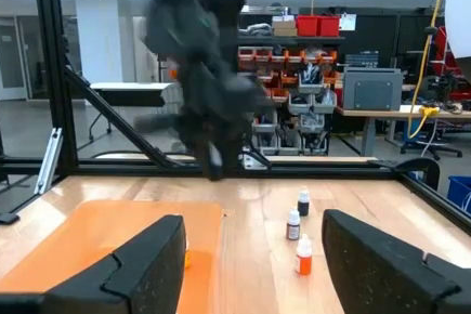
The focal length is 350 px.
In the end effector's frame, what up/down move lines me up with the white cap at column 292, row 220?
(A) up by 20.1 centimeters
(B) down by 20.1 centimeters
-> B
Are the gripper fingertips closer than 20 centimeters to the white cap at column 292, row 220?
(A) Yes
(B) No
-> B
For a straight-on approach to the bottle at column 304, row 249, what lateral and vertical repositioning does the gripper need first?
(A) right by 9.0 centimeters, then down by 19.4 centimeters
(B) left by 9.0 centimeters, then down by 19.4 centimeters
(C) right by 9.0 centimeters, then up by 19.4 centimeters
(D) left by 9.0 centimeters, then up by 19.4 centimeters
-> A
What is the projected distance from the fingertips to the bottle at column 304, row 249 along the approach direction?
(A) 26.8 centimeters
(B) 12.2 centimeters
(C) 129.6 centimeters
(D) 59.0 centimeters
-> A
